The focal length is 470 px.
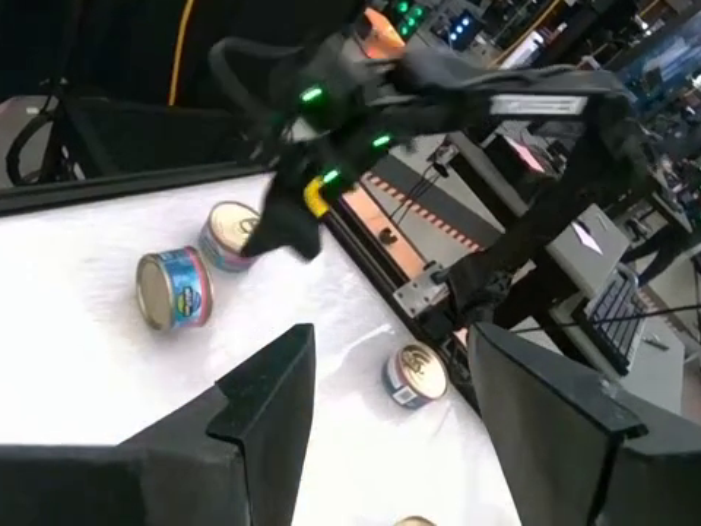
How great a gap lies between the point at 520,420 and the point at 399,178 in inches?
114.86

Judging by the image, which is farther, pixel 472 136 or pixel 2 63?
pixel 2 63

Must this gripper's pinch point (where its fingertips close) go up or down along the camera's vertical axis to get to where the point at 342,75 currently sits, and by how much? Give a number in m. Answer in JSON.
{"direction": "up", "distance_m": 0.186}

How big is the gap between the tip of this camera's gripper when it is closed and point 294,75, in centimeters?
36.4

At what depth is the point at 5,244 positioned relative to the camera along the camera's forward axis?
450 mm

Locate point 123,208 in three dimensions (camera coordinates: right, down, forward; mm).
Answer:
(-272, -65, 562)

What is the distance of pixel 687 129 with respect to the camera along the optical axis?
12.802 ft

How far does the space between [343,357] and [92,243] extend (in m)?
0.332

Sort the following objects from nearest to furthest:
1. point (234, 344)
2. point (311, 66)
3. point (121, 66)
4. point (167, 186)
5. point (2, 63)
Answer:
1. point (311, 66)
2. point (234, 344)
3. point (167, 186)
4. point (2, 63)
5. point (121, 66)

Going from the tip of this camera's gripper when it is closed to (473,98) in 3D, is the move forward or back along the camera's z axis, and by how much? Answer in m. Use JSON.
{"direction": "forward", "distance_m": 0.331}

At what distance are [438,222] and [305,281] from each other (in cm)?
240.4

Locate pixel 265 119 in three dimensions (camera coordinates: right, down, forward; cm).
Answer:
(-8.0, -13.4, 44.2)

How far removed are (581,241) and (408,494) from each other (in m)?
0.765

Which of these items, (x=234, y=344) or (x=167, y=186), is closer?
(x=234, y=344)

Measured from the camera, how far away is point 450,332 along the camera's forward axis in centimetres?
72.8

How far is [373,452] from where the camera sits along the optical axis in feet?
1.851

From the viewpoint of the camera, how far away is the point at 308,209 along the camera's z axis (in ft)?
1.574

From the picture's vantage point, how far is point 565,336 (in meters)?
0.976

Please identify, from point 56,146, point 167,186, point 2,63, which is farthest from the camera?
point 2,63

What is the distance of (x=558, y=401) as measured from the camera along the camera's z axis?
0.225 ft

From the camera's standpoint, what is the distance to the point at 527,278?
1.017m

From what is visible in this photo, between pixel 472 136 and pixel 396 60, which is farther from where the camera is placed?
pixel 472 136

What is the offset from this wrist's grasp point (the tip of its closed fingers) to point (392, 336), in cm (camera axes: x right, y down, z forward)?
(5.4, 9.2, 60.8)

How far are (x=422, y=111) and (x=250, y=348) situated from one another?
32.2 centimetres

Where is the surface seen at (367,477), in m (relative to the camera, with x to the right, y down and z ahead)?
(0.019, 0.244, 0.536)

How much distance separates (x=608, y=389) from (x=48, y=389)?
1.477 ft

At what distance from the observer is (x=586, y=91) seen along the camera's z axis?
465 millimetres
